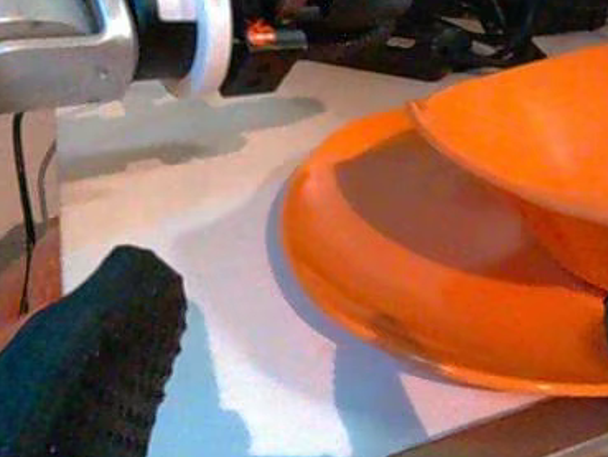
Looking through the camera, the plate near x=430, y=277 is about 24.6 centimetres away.
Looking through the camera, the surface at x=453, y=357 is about 19.7 centimetres away.
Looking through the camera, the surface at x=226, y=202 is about 33.6 centimetres away.
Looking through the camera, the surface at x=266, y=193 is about 34.1 centimetres away.
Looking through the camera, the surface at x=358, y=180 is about 31.6 centimetres away.
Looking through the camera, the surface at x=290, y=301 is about 25.5 centimetres away.
